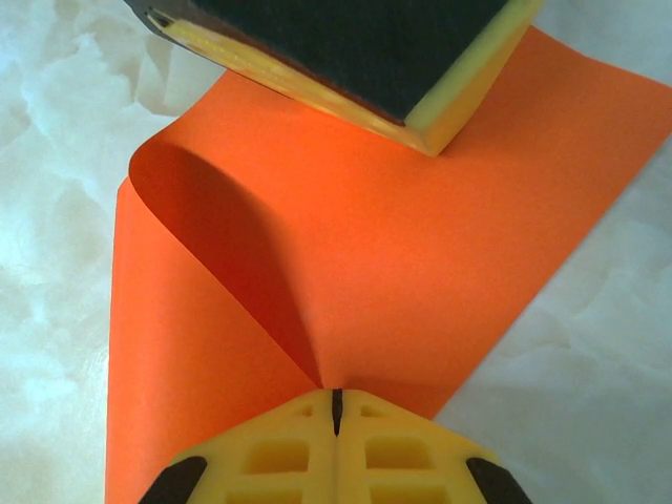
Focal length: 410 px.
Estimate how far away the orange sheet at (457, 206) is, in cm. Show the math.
True span ≈ 13.7 cm
Edges: (112, 307), (654, 150)
Apparent span = √((654 − 112)² + (307 − 150)²) = 564 px
Distance = focal length × true span / apparent span = 410 × 13.7 / 564 = 10.0 cm
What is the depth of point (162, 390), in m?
0.10
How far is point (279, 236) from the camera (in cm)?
10.3
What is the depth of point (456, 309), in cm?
9.4
